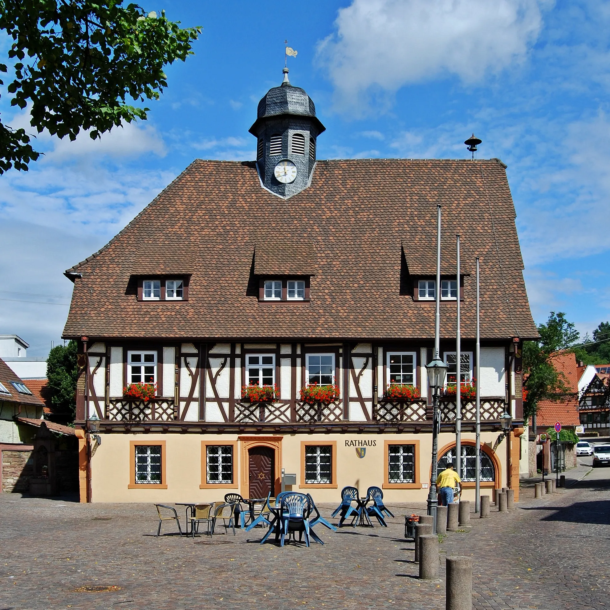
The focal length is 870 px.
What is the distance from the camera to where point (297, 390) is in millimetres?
28422

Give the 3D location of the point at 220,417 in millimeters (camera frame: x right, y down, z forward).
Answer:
(-2744, 3664, 28094)

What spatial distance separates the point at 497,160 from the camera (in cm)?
3341

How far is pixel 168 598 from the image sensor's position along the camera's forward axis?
37.9ft

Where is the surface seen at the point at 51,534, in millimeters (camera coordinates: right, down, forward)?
(-5669, 5130, 19391)

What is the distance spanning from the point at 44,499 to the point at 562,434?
3669 centimetres

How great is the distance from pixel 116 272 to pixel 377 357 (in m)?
9.34

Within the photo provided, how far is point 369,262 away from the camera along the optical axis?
3031 cm

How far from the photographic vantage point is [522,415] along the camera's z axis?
98.8ft

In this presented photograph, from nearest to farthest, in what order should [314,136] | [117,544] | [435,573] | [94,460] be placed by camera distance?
[435,573] < [117,544] < [94,460] < [314,136]

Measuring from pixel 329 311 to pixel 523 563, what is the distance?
48.8 ft

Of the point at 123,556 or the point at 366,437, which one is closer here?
the point at 123,556

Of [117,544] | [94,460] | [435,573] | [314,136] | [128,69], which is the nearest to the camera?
[128,69]

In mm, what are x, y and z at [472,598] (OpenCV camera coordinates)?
(2232, 3907, 11539)

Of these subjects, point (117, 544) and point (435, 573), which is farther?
point (117, 544)

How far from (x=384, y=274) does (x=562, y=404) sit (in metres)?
36.5

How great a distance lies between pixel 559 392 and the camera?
47125mm

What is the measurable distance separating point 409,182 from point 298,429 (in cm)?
1064

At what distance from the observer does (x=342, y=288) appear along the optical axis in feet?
96.9

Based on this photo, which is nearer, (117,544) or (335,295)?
(117,544)

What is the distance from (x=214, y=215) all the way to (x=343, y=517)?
1411 cm

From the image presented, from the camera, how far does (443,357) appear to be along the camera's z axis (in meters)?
29.0

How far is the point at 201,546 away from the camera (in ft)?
55.6
